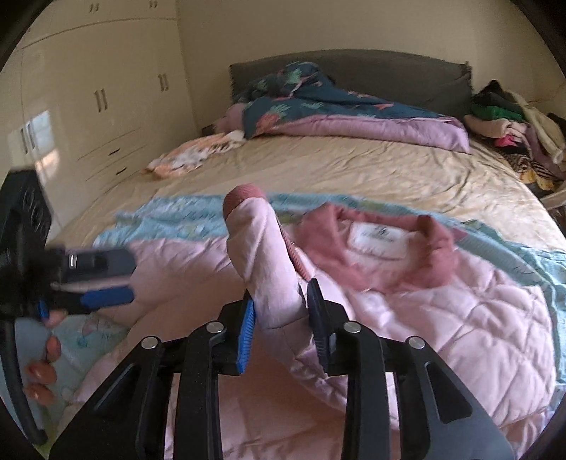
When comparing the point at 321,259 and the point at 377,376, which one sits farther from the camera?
the point at 321,259

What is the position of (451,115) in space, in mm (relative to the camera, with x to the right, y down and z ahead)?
(1291, -879, 1110)

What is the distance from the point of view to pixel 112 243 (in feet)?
1.374

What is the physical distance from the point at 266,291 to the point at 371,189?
46.0 cm

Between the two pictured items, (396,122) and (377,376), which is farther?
(396,122)

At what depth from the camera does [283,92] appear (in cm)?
110.0

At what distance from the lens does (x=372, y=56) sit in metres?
1.184

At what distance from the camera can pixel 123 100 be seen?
4.459 ft

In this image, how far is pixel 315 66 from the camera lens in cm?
101.7

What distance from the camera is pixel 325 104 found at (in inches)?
39.28

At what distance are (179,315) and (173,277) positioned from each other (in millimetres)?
70

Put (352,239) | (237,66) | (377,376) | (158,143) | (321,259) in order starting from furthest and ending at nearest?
(158,143) → (237,66) → (352,239) → (321,259) → (377,376)

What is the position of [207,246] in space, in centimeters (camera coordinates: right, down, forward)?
(-11.8, 2.5, 32.7)

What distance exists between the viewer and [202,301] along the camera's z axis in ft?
0.773

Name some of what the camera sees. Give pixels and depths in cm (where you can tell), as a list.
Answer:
- bed (354, 170): 59.0 cm
- ribbed cuff (244, 196)
- light blue cartoon sheet (177, 219): 45.1 cm

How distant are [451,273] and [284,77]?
128.5 cm

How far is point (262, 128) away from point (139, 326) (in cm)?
107.7

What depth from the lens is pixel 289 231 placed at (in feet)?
1.054
